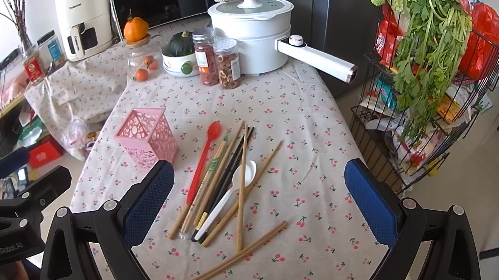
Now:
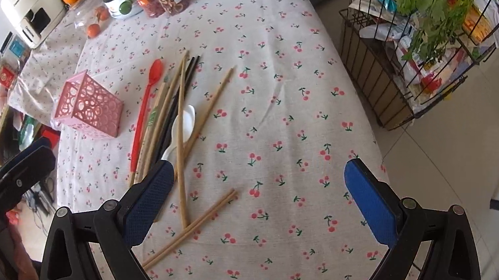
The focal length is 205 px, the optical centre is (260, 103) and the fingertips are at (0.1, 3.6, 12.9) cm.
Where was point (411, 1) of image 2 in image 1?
[405, 102]
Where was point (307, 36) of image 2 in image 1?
[333, 125]
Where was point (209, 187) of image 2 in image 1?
[263, 221]
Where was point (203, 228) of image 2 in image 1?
[255, 251]
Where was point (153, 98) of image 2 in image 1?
[212, 151]
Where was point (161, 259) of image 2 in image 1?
[207, 279]
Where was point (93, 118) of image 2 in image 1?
[159, 151]
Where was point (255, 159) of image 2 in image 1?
[300, 202]
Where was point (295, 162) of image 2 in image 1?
[328, 204]
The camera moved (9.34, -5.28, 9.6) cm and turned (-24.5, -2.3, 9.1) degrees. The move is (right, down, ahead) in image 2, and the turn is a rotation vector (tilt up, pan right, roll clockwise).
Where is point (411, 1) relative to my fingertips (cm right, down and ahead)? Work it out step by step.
Match in image 1: (405, 102)
Lens distortion: too large to triangulate
Depth by eye ≈ 13.9 cm
Right of the camera ≈ 14.6 cm
Down from the camera ≈ -9.9 cm
Offset = (right, down, depth) − fingertips = (14.6, -9.9, 13.9) − (0.1, 3.6, 12.9) = (14.5, -13.5, 1.0) cm
Between the fingers? no
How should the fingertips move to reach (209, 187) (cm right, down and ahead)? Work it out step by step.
Match in image 1: (263, 221)
Lens distortion: too large to triangulate
Depth by eye ≈ 21.8 cm
Right of the camera ≈ -6.0 cm
Down from the camera ≈ 9.9 cm
Offset = (right, down, depth) − fingertips = (-6.0, 9.9, 21.8) − (0.1, 3.6, 12.9) = (-6.1, 6.3, 8.9) cm
Between the fingers? no
